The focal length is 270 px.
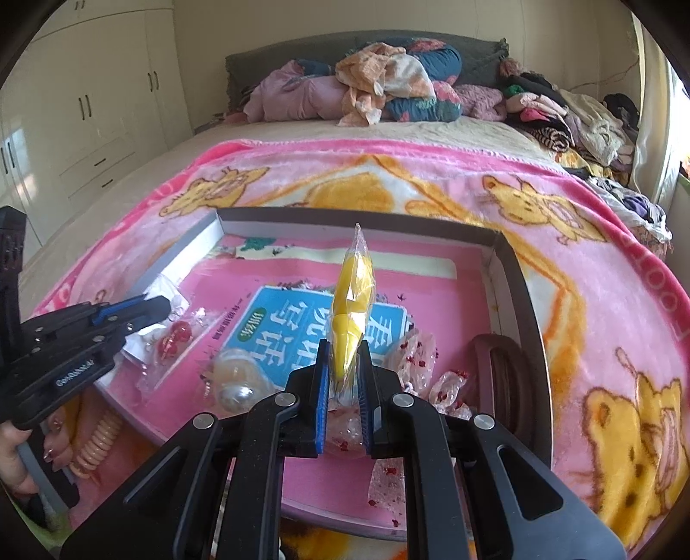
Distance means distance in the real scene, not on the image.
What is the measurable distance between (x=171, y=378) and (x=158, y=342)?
2.8cm

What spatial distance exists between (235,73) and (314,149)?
1937mm

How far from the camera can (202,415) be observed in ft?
0.214

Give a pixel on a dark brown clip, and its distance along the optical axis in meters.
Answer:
(495, 357), 0.135 meters

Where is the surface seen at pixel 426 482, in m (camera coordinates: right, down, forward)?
(0.019, 0.044, 0.044)

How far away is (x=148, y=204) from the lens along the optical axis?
1.427ft

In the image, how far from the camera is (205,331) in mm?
181

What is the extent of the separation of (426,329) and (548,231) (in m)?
0.249

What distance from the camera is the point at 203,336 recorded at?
0.182 metres

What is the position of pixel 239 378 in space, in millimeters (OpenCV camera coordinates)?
(-50, 46, 114)

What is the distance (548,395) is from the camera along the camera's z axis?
3.69 inches

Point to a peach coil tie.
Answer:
(97,443)

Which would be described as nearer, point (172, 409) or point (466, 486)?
point (466, 486)

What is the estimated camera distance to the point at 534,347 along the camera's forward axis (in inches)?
4.79

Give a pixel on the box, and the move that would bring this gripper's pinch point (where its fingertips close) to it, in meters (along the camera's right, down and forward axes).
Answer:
(509,267), offset (0.131, -0.048, 0.051)

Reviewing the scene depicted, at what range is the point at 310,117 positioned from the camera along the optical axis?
103.6 centimetres

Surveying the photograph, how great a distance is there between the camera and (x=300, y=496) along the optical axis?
10.2 cm

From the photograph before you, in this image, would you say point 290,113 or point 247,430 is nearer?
point 247,430

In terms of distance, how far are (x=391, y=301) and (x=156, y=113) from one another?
2.845m

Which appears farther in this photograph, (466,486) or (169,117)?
(169,117)
